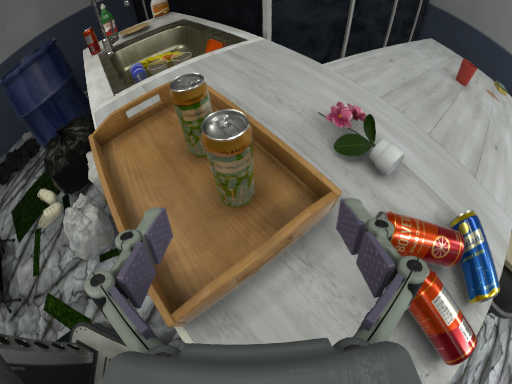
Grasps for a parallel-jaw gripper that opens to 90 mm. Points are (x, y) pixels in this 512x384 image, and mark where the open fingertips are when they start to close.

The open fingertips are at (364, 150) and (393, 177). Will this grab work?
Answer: Yes

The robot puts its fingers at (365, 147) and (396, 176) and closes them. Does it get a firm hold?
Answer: Yes

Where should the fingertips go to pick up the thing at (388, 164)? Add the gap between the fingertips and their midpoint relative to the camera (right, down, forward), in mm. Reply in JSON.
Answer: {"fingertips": [[370, 142], [396, 180]], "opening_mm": 84, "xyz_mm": [216, -54, 347]}

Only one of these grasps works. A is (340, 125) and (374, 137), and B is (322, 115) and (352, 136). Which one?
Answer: B

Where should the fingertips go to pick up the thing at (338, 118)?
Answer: [[320, 119], [355, 130]]

